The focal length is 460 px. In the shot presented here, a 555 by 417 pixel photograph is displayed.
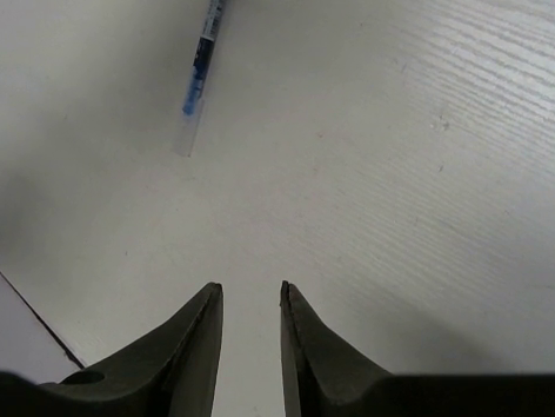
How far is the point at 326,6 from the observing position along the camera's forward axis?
290 mm

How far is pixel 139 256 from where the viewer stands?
0.386 m

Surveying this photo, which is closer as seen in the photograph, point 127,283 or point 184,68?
point 184,68

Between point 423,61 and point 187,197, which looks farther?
point 187,197

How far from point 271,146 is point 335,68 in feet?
0.211

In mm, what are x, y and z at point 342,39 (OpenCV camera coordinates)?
(39, -101, 285)

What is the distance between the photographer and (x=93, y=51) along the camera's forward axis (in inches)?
16.10

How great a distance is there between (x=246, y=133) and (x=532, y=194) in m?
0.181

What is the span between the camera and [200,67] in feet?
1.111

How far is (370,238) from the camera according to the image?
278mm

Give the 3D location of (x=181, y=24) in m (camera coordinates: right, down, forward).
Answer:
(-0.072, -0.137, 0.353)

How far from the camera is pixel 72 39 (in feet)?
1.392

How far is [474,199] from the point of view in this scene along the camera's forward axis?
24.7 cm

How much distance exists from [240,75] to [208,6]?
0.175 feet

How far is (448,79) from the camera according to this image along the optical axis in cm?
25.3

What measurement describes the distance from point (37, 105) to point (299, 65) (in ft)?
0.976

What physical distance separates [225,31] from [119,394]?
1.017ft

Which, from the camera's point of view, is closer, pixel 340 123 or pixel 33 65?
pixel 340 123

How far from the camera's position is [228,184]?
13.13 inches

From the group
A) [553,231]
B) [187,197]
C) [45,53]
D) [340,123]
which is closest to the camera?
[553,231]

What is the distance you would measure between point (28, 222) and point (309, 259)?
0.332 m

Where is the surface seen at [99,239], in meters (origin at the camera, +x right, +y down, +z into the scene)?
(-0.162, 0.028, 0.414)

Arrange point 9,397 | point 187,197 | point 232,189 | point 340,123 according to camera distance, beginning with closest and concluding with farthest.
point 9,397, point 340,123, point 232,189, point 187,197
